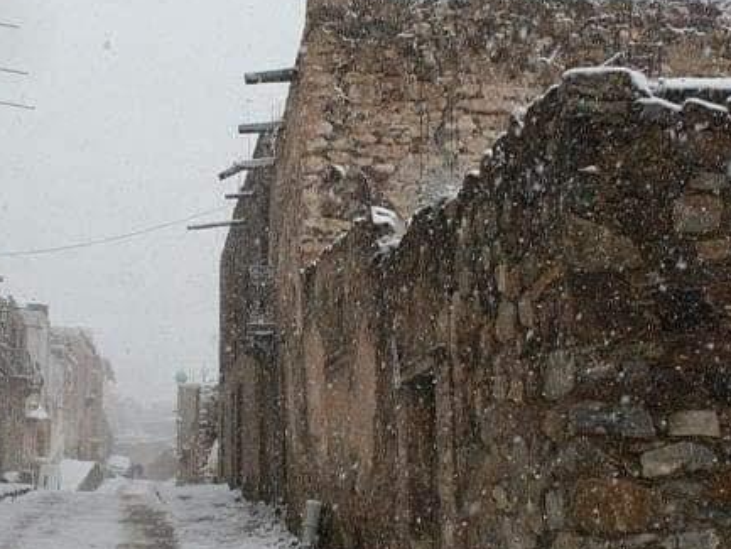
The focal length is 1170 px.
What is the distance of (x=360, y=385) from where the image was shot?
886 centimetres

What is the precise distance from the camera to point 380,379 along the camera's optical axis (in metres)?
8.09

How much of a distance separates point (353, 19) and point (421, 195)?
1997 mm

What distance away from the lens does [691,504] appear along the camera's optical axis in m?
4.50

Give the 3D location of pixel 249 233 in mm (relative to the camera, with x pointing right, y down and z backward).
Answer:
(-1849, -641, -18520)

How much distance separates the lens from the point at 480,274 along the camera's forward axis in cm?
573

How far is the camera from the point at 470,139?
12621mm

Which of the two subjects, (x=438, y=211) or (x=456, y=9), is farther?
(x=456, y=9)

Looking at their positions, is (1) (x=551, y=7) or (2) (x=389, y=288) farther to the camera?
(1) (x=551, y=7)

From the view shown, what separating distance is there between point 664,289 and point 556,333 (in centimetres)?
43

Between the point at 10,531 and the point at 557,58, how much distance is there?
7.54m

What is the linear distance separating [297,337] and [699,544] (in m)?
8.40

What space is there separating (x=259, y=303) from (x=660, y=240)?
11674 millimetres

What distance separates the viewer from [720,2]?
13.3 meters

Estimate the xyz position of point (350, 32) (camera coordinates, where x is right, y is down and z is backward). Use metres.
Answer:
(-0.18, -2.54, -12.56)

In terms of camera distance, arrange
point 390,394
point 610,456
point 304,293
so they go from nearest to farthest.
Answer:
1. point 610,456
2. point 390,394
3. point 304,293

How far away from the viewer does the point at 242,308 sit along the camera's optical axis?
62.3 feet

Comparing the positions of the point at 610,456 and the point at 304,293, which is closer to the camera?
the point at 610,456

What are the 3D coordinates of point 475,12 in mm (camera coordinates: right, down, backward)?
(1130, -2766, -12850)

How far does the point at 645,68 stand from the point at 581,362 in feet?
29.3

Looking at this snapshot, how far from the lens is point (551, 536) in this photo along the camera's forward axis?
15.2ft

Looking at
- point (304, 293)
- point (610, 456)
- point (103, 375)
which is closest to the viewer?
point (610, 456)

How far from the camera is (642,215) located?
467cm
